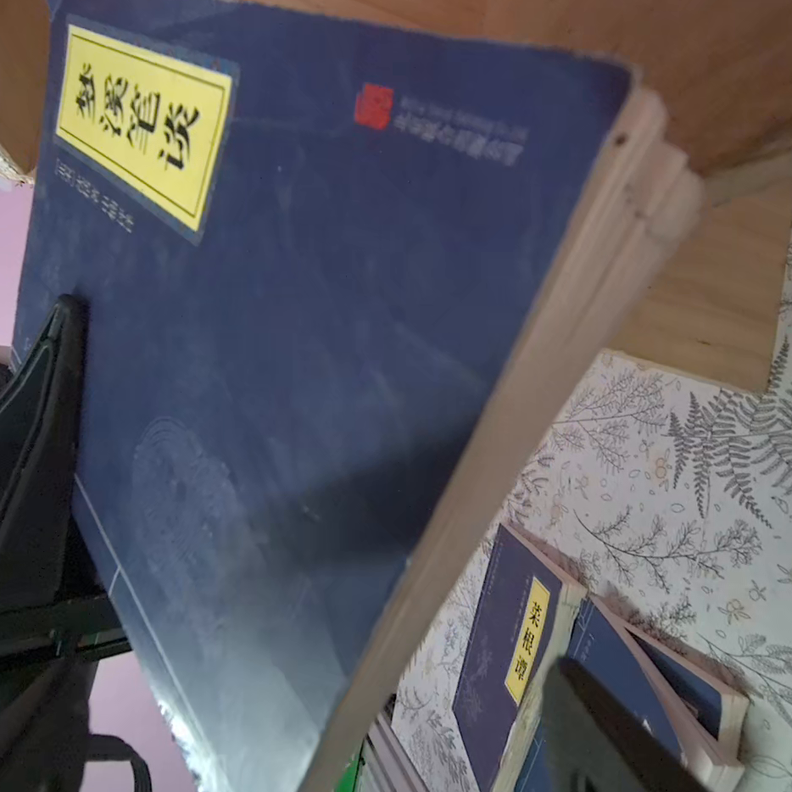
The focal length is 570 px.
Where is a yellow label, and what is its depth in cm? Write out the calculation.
Position in the image: (141, 103)
Edge pixels: (118, 176), (158, 53)
Apparent span = √((158 - 118)² + (176 - 53)²) = 129 px
Physical span ≈ 2.9 cm
Depth = focal length · physical span / apparent span = 570 · 2.9 / 129 = 12.8 cm
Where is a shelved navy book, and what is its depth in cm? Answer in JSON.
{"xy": [355, 230], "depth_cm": 8.5}
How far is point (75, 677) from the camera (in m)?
0.095
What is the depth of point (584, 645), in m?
0.406
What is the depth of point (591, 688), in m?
0.086
